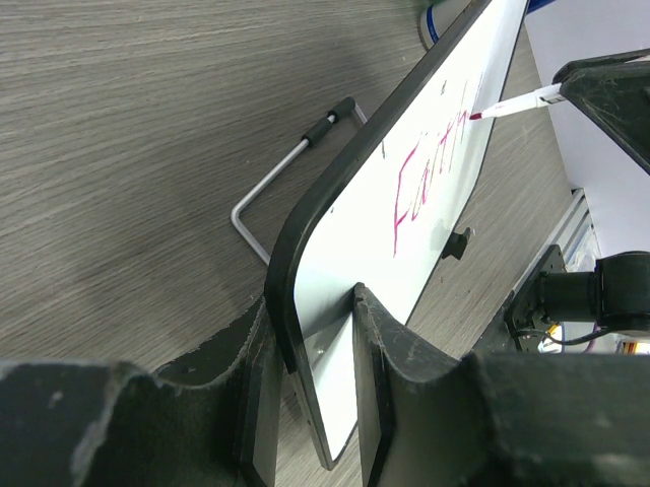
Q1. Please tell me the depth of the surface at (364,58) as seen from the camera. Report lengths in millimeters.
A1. 341 mm

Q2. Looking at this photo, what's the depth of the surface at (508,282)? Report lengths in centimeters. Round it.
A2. 48 cm

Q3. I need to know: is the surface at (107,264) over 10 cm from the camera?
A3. yes

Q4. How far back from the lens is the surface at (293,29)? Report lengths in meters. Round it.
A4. 0.29 m

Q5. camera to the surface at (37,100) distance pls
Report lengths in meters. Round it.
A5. 0.18 m

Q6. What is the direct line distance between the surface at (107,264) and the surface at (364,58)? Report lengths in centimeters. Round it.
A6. 27 cm

